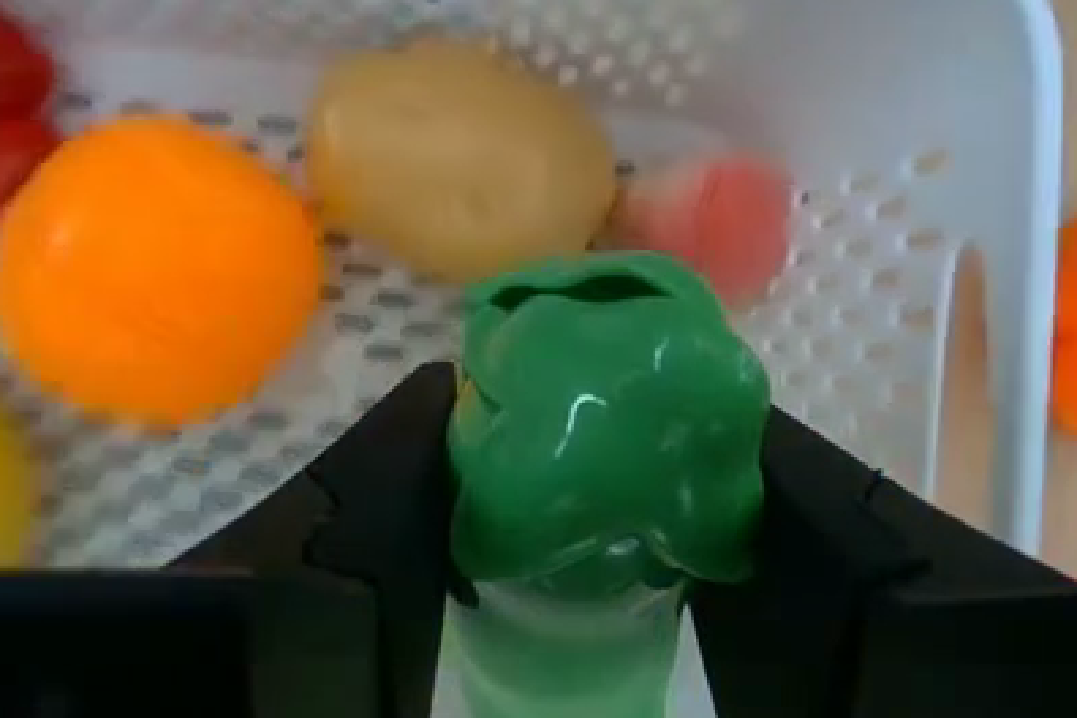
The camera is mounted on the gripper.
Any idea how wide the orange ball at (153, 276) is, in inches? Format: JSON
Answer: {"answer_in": 1.9}
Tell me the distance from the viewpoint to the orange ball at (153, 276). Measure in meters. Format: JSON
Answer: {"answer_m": 0.132}
